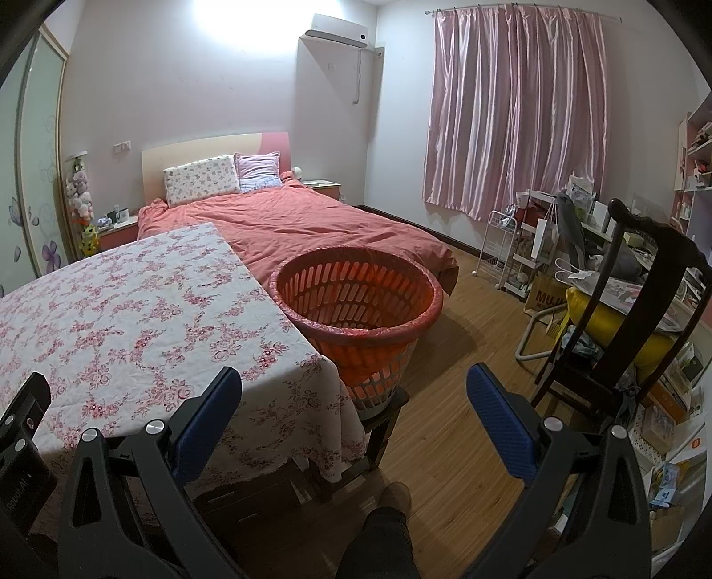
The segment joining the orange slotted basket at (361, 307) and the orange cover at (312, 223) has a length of 99.9 cm.
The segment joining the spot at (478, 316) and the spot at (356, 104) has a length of 280.5 cm.
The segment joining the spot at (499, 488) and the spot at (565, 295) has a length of 134.2 cm.
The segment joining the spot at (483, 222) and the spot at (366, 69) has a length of 237.7 cm.
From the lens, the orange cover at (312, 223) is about 147.4 cm away.
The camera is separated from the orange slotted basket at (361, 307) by 59.8 cm.
